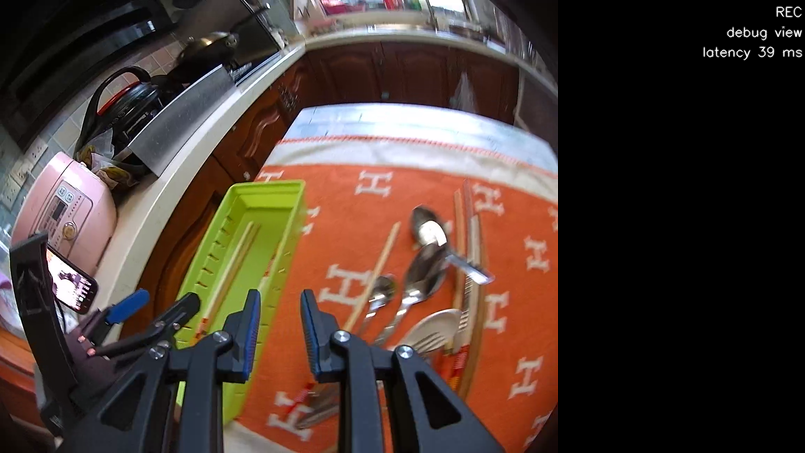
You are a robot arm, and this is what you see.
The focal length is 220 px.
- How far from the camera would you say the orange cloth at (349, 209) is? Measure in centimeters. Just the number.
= 26.1
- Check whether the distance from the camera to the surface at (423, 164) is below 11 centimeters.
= No.
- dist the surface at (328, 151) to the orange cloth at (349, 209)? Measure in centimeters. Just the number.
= 13.0
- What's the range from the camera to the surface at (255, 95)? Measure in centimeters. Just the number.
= 45.3
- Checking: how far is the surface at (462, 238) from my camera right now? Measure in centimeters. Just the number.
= 17.7
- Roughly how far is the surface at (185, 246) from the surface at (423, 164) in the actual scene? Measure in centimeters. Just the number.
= 43.3
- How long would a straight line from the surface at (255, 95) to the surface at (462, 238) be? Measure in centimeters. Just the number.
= 53.6
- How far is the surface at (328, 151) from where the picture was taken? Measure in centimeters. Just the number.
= 33.2
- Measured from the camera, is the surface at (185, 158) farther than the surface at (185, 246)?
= No.
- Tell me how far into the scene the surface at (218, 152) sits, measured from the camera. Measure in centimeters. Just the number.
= 41.6
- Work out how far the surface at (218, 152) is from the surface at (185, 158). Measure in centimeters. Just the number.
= 10.2
